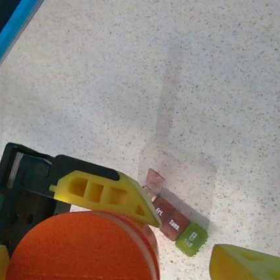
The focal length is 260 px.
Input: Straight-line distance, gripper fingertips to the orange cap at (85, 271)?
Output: 0.6 inches
